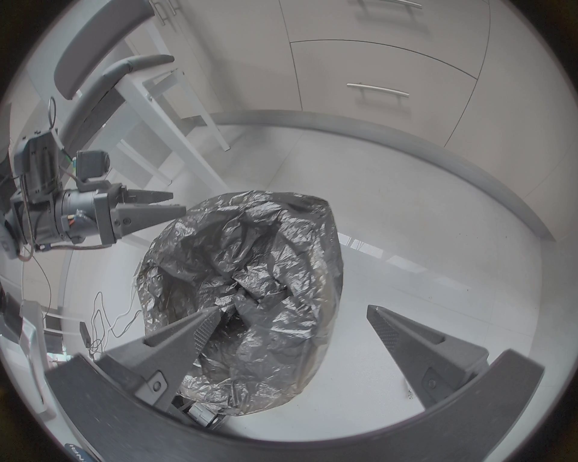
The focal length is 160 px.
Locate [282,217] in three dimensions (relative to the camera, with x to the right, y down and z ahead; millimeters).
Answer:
(-6, -13, 141)

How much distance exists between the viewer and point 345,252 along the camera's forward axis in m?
0.363

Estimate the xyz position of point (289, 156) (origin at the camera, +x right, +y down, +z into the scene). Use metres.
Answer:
(0.001, -0.266, 0.518)

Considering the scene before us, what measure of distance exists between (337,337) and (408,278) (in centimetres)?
21.6

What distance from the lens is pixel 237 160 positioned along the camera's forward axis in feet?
1.858

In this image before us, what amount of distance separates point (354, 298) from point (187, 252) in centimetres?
33.6

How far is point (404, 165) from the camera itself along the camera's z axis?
418mm

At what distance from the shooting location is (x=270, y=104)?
462 millimetres

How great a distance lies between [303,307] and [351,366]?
314 millimetres

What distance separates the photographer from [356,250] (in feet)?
1.174

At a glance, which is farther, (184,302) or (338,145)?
(338,145)

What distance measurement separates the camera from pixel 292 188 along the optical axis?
460 millimetres

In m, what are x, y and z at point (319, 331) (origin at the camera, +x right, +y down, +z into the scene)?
(0.022, 0.072, 0.099)

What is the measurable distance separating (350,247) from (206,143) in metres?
0.833

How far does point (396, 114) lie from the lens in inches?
11.93

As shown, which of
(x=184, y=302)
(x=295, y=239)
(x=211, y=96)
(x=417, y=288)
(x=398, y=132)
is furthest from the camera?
(x=211, y=96)

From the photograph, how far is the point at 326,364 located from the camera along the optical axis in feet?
0.906

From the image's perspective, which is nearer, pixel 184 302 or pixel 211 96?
pixel 184 302

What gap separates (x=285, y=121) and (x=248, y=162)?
0.821 feet

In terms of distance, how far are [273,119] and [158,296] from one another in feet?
2.401

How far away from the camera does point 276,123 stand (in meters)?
0.606

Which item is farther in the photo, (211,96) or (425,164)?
(211,96)

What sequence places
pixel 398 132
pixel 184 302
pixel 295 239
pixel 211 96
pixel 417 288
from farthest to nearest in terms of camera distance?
pixel 211 96
pixel 398 132
pixel 417 288
pixel 184 302
pixel 295 239
